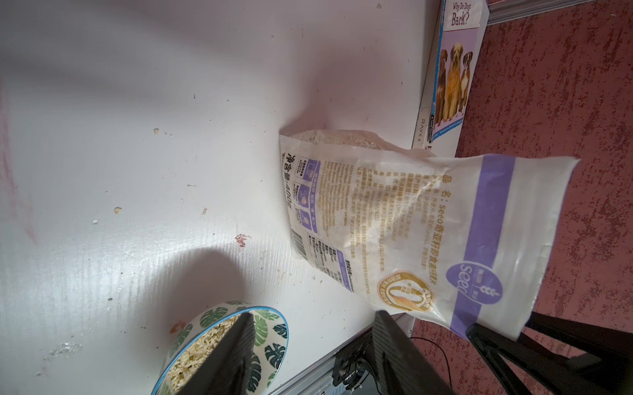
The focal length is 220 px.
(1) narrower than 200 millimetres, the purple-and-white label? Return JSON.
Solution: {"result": true}
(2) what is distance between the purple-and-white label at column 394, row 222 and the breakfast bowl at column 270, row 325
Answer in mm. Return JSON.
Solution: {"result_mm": 167}
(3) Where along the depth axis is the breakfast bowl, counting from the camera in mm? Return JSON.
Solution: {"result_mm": 232}
